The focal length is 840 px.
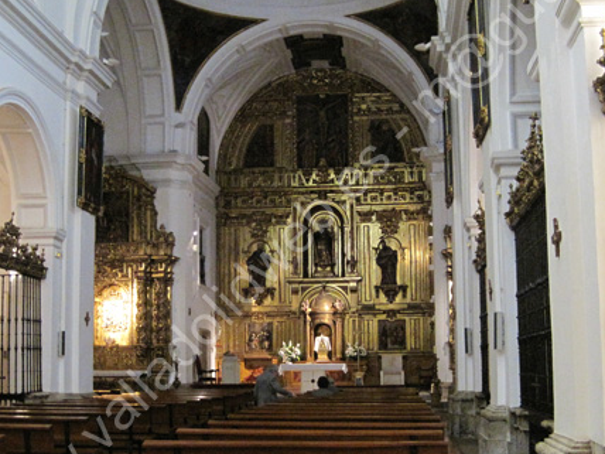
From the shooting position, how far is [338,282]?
26.4m

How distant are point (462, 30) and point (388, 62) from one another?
12.0m

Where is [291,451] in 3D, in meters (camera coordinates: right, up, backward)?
(-0.07, -1.47, -5.43)

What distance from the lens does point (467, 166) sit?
1300 cm

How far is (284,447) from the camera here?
5395 millimetres

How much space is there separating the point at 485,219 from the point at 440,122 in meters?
13.0

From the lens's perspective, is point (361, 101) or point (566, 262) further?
point (361, 101)

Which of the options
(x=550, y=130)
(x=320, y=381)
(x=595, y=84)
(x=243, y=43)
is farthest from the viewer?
(x=243, y=43)

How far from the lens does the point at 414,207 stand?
2642 cm

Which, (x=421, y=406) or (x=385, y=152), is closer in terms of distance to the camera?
(x=421, y=406)

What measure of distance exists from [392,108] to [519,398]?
61.5 feet

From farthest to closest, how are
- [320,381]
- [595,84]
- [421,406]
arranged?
1. [320,381]
2. [421,406]
3. [595,84]

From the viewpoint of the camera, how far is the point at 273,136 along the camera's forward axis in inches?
1078

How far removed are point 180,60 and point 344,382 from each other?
10.4 m

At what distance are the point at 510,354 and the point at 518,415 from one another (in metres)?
0.76

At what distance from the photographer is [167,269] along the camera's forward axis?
22163 mm

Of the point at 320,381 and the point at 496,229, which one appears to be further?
the point at 320,381

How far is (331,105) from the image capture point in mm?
27282

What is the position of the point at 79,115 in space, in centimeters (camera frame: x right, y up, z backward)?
(-410, 205, -1552)

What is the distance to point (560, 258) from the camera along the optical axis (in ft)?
18.7

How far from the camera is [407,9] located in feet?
72.1

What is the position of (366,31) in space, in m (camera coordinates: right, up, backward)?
(1.73, 5.23, -22.77)

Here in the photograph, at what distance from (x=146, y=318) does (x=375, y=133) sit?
976cm
